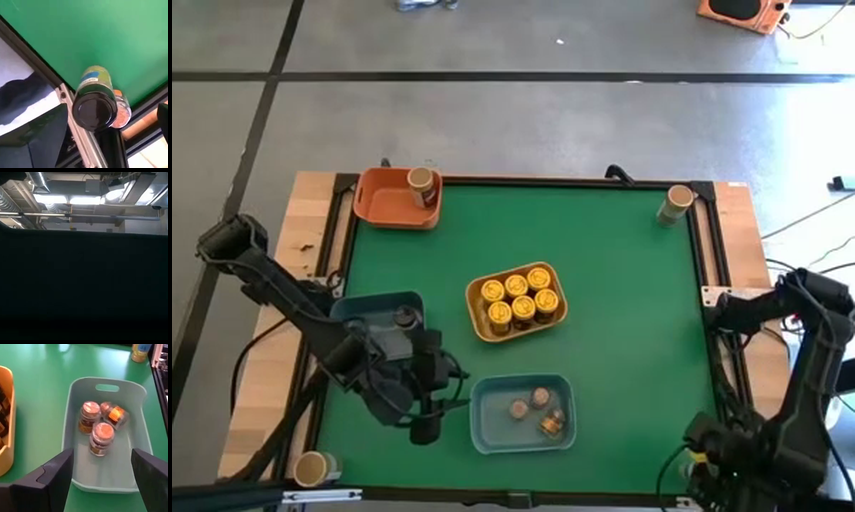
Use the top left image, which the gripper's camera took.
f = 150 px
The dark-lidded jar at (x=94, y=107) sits four centimetres from the gripper's fingertips.
